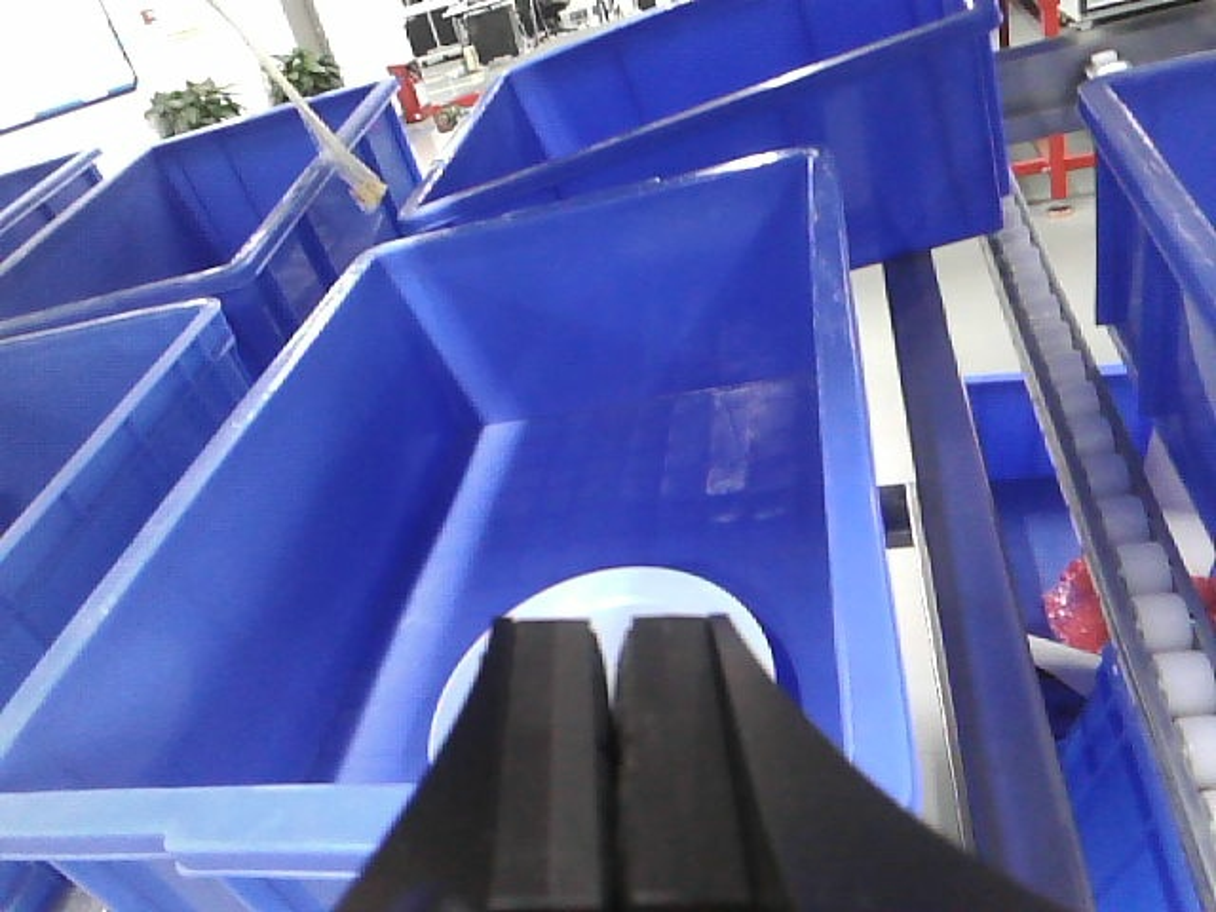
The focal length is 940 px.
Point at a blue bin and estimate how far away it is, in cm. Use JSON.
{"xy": [703, 84], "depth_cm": 100.9}
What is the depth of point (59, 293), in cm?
96.1
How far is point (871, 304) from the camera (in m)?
0.702
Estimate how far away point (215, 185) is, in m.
1.159
